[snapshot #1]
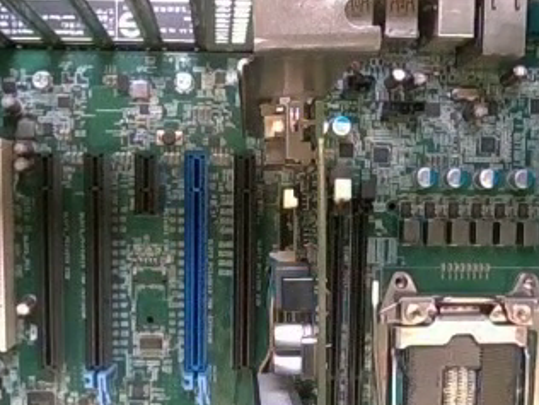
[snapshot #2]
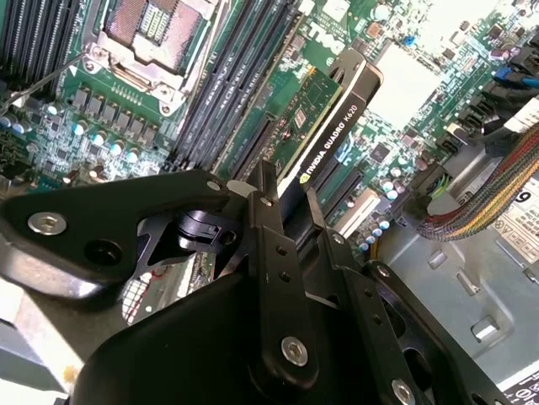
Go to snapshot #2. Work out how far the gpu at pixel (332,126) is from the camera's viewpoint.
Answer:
~5.1 inches
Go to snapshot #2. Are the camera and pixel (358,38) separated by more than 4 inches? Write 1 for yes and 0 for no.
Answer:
1
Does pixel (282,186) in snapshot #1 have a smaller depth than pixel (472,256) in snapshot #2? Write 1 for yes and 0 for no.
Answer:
0
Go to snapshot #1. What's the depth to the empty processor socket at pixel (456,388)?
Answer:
~11.4 inches
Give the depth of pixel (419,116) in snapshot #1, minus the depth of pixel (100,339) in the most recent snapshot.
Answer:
9.0 inches
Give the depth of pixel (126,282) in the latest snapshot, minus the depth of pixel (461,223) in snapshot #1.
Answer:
-8.7 inches
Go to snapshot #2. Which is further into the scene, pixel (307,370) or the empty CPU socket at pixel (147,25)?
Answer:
the empty CPU socket at pixel (147,25)
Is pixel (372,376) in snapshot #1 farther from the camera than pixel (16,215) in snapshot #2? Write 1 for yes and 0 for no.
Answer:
1
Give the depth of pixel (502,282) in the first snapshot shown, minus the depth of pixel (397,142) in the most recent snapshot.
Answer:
1.6 inches
